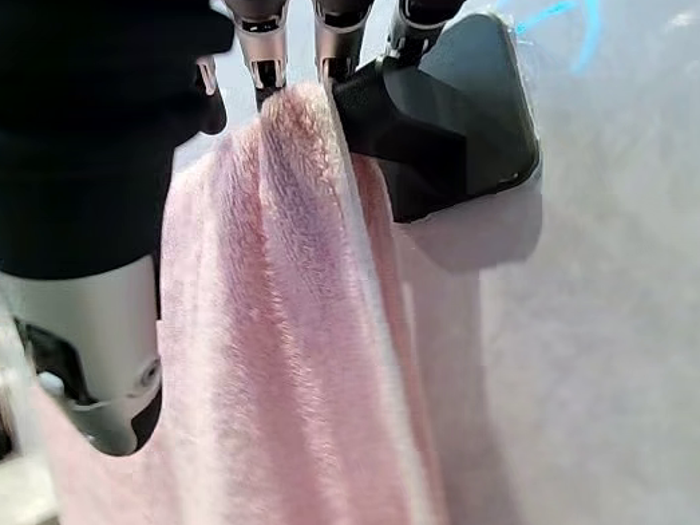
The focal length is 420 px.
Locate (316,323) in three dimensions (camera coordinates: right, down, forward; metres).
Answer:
(-0.010, 0.018, 0.123)

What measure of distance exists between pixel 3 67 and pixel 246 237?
3.48 inches

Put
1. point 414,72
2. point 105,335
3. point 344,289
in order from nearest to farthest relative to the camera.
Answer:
1. point 105,335
2. point 344,289
3. point 414,72

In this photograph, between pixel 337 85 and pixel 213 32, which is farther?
pixel 337 85

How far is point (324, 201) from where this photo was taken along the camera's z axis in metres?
0.119

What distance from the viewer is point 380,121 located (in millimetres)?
134

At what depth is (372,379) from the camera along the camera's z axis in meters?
0.121

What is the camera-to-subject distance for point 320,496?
0.414 ft

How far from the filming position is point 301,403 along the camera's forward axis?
4.92 inches

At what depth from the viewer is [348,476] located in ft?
0.411

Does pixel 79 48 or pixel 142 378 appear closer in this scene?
pixel 79 48

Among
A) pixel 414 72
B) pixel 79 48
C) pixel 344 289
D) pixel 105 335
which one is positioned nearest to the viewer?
pixel 79 48

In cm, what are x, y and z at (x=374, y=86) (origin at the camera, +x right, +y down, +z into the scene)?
(0.7, -5.3, 13.2)

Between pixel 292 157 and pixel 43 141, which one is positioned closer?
pixel 43 141

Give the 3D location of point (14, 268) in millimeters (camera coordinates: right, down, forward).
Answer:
(-46, 1, 54)

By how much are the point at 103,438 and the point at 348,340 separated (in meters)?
0.066

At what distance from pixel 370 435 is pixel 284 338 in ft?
0.125

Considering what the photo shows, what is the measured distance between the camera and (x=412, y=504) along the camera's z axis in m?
0.127

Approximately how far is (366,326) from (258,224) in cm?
4.4

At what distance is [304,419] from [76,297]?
83 millimetres

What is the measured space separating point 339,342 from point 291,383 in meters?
0.020

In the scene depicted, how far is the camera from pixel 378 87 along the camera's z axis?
0.131 meters

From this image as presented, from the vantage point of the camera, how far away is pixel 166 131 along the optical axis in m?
0.054
